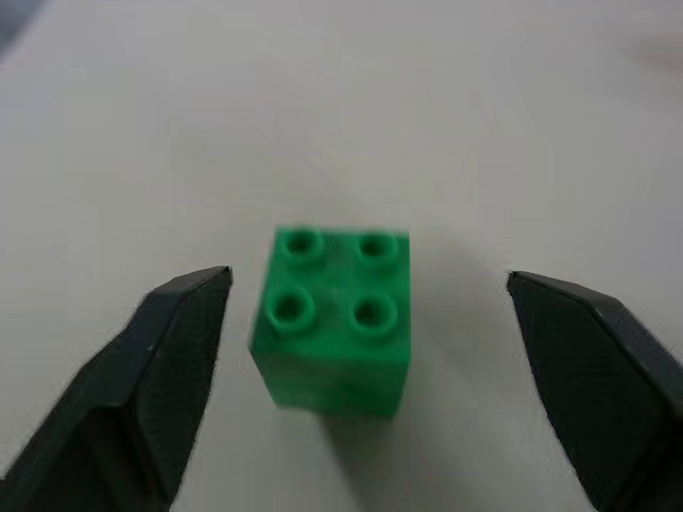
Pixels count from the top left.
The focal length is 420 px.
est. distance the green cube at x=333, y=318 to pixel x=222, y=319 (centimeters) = 2.4
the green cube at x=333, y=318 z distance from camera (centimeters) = 9.2
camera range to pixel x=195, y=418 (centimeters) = 7.3
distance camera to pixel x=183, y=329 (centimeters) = 7.1
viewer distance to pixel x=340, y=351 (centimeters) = 8.6
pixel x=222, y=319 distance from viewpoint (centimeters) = 8.9
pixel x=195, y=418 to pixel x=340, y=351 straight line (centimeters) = 3.0
